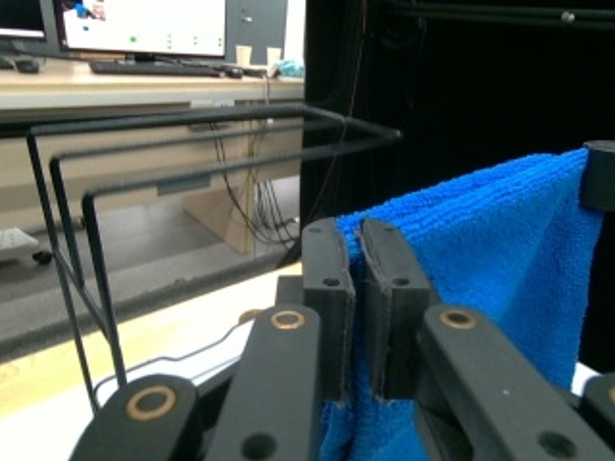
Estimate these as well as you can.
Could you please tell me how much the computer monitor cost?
I'm sorry, but the monitor's price can't be told from this photo.
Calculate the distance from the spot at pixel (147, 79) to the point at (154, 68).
0.15 m
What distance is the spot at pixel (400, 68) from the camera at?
1.43 m
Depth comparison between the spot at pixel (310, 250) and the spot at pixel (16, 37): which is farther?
the spot at pixel (16, 37)
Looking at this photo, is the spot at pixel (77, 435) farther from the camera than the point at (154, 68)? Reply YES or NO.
NO
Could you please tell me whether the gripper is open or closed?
The gripper is nearly closed, with its jaws pinching the blue cloth.
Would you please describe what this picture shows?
The picture shows a dark robot gripper holding a blue cloth beside a black wire rack, with a desk, a lit monitor and hanging cables in the background.
